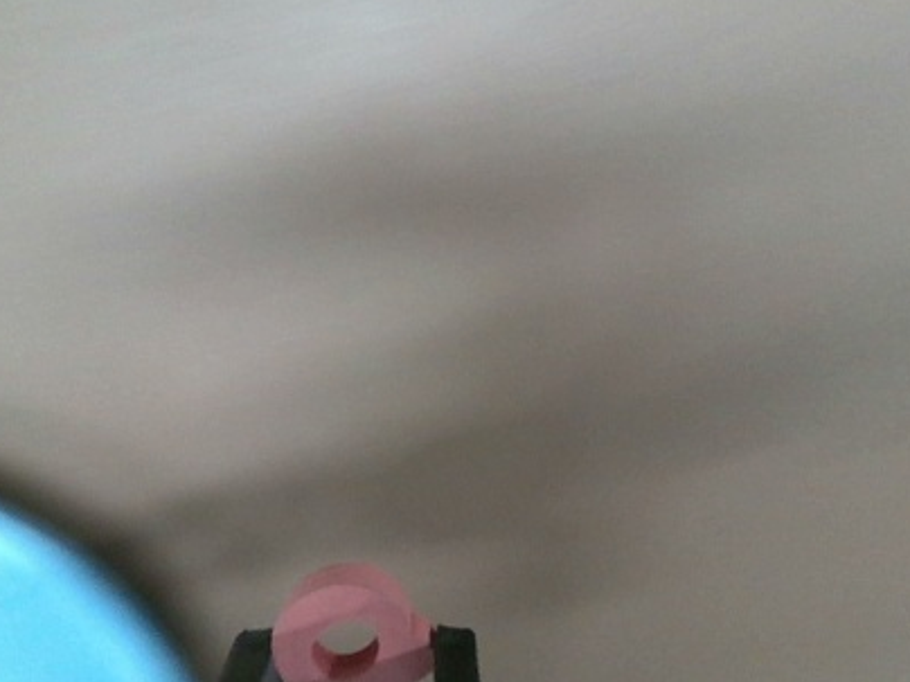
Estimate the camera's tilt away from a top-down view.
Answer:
16 degrees.
